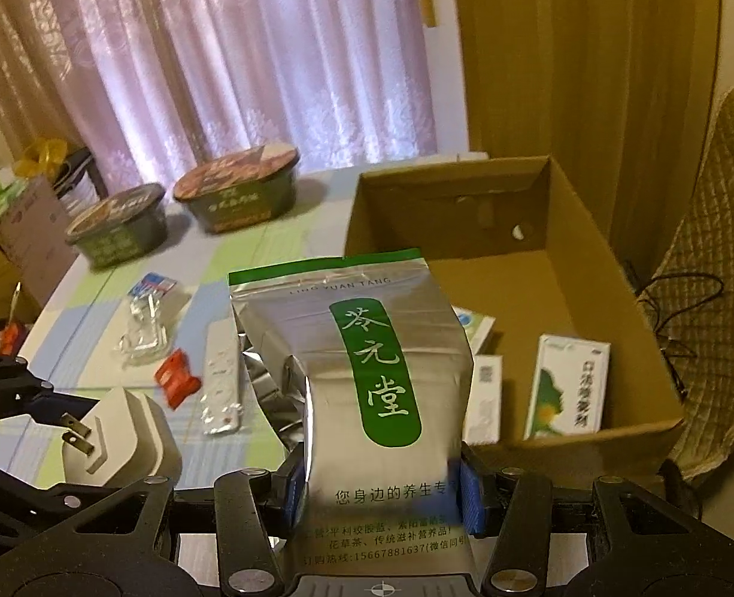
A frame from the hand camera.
Q1. How far is the white remote at pixel 222,379 away from the surface at 303,3?
A1. 134.5 cm

Q2. What depth would a depth sensor at the camera report for the surface at 698,60?
A2. 56.6 cm

Q3. Of the silver foil pouch at pixel 378,373 and the red packet at pixel 177,379, which sits deeper in the scene?
A3. the red packet

Q4. Could you figure out which of the surface at 684,524 and the white remote at pixel 222,379 is farther away?
A4. the white remote at pixel 222,379

Q5. Can you tell how far the box at pixel 593,299 is from the camera?
A5. 35.3 cm

Q6. Between the adapter at pixel 114,433 and the surface at 368,473, which is further from where the shot was taken?
A6. the adapter at pixel 114,433

Q7. Camera distance of the surface at 391,129?
A7. 156.8 cm

Q8. Which lies at the greater depth: the surface at 303,3 or the surface at 139,420?
A8. the surface at 303,3

